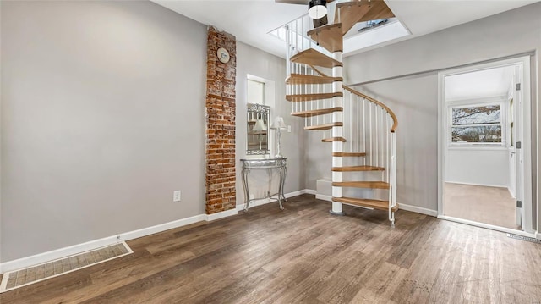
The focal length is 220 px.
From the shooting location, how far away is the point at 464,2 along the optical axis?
8.22 feet

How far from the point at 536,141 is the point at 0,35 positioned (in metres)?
5.27

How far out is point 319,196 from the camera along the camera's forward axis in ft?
14.1

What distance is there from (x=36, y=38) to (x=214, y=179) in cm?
221

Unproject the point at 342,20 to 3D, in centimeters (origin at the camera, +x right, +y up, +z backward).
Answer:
(95, 172, -293)

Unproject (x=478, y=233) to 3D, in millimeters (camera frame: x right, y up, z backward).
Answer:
(2468, -961, -2652)

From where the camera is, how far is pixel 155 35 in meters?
2.65

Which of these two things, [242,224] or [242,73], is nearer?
[242,224]

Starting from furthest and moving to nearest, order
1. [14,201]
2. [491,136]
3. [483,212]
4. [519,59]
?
[491,136] > [483,212] > [519,59] > [14,201]

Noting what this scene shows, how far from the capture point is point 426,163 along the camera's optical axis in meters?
3.28

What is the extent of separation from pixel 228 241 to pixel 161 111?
1720mm

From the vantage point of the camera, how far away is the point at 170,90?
2787mm

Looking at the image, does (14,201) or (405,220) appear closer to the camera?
(14,201)

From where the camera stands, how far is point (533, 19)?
249cm

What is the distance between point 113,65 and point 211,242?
2.13 meters

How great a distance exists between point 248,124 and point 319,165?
174cm

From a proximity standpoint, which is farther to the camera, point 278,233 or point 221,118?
point 221,118

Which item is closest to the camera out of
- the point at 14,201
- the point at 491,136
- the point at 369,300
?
the point at 369,300

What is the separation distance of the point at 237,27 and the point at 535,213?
4261 mm

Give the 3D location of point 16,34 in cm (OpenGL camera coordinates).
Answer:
(-211, 98, -186)

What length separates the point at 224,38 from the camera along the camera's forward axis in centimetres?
325

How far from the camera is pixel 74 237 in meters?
2.14

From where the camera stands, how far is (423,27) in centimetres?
302
